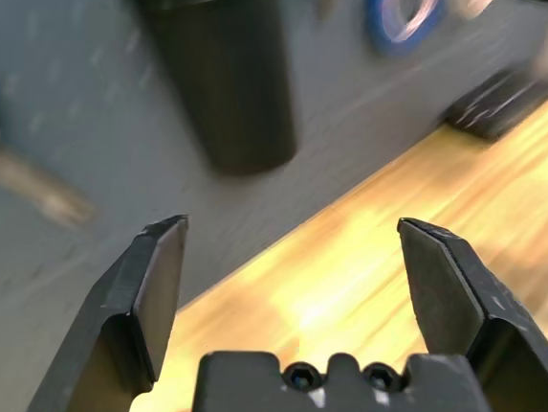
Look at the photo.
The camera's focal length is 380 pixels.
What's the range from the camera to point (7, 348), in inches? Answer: roughly 10.9 in
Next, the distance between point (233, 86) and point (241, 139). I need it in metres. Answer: roughly 0.030 m
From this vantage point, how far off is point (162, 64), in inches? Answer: roughly 7.4 in
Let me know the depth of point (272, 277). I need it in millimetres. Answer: roughly 405 mm
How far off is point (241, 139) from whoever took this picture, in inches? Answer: roughly 8.0 in
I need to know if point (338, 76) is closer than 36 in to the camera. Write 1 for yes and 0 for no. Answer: 1
